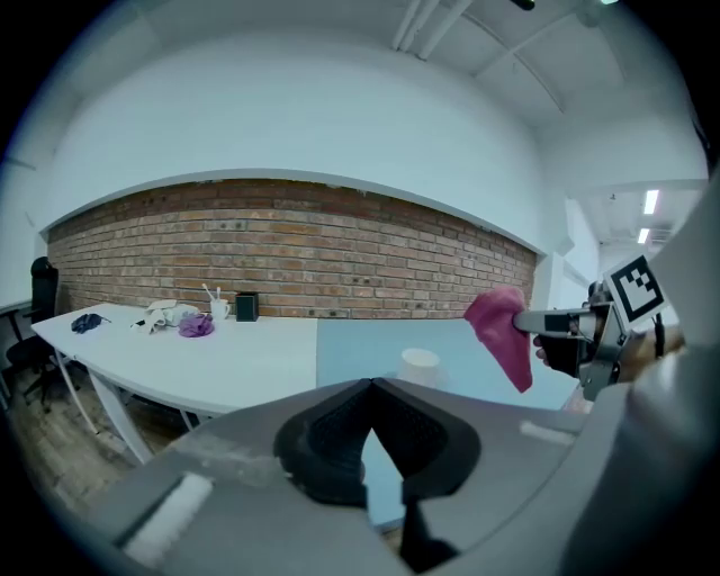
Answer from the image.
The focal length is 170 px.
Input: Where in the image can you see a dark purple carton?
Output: I can't tell, because I don't see any dark purple carton.
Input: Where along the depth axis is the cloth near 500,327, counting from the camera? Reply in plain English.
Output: I'd say 19.9 cm.
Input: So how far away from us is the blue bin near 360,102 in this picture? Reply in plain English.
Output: I can't tell, because I don't see any blue bin.
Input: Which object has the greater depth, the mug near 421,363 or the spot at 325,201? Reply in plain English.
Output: It's the spot at 325,201.
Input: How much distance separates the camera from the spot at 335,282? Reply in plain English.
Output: 81.3 cm.
